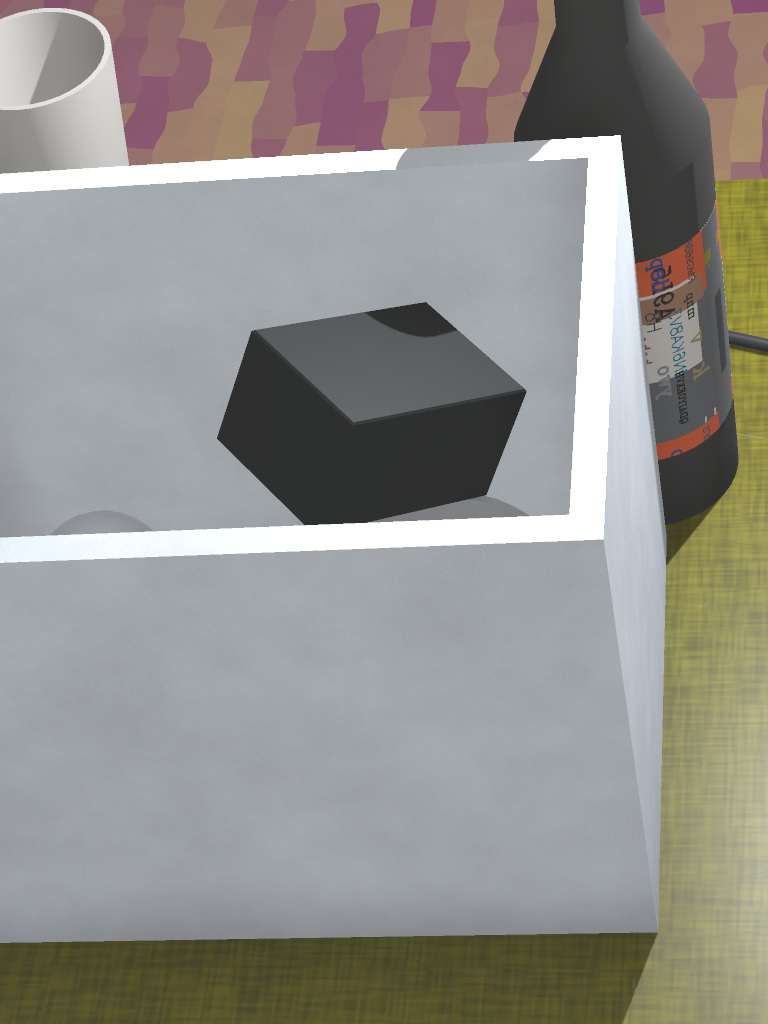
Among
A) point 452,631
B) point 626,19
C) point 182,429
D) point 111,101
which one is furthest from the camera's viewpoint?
point 111,101

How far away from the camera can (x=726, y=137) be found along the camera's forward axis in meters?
2.685

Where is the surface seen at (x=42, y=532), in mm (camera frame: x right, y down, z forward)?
(-146, 9, 1223)

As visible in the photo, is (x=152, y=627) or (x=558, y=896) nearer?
(x=152, y=627)

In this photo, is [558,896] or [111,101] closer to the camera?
[558,896]

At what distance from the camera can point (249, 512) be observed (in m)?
1.203

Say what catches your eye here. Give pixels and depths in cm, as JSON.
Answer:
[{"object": "box", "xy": [369, 414], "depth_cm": 99.6}]

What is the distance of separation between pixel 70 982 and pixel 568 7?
41.4cm

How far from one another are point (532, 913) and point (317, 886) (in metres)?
0.081

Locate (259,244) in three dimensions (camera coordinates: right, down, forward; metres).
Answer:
(-0.047, -0.102, 1.091)

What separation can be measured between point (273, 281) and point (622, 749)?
0.238 metres

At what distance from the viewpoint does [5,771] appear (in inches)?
40.75

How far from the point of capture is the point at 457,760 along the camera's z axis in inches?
39.69

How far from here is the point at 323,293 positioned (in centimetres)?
110.7

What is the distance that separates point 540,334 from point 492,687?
0.189 m

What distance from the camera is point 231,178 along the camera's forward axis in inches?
42.05

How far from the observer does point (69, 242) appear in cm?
109.8

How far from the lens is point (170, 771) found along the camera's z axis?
3.369 feet
